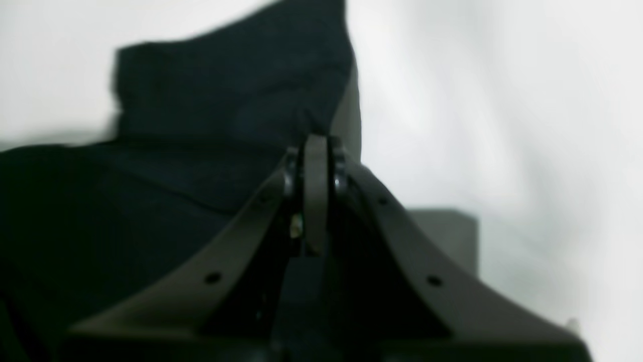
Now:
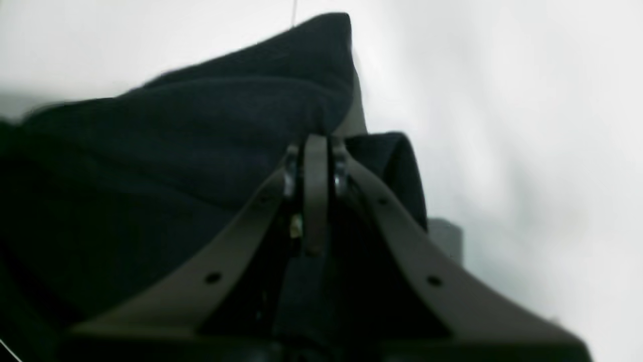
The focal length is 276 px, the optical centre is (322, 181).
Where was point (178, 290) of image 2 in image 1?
on the gripper
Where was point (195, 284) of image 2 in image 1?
on the gripper
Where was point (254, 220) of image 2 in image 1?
on the gripper
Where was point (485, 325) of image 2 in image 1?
on the gripper
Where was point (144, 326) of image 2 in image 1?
on the gripper
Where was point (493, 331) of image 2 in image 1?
on the gripper
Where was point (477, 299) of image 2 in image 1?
on the gripper
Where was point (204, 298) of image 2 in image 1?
on the gripper
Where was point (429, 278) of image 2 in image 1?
on the gripper
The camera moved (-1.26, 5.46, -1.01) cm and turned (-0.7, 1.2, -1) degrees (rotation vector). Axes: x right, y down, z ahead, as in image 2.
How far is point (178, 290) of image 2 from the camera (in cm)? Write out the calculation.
In image 1: it moves with the camera, so can't triangulate
Depth ≈ 5.4 cm
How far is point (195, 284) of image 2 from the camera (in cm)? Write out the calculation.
In image 1: it moves with the camera, so can't triangulate
Depth ≈ 5.5 cm
